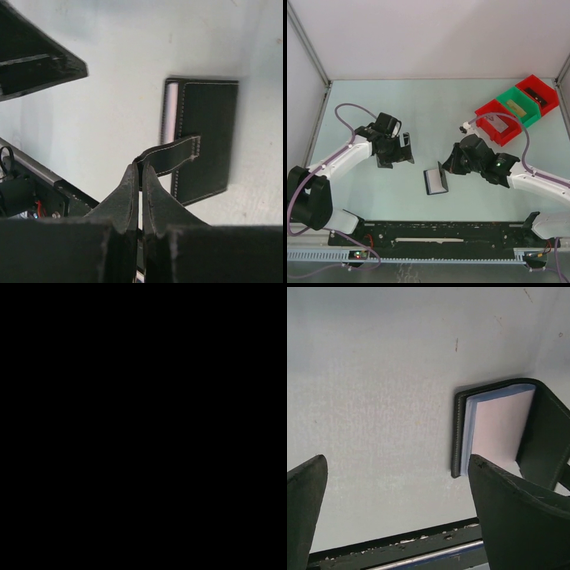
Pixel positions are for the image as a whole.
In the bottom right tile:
The cards seen at (496, 428) lies to the gripper's right.
In the pointing direction, the distance still to close between the jaws and the cards seen at (496, 428) is 0.082 meters.
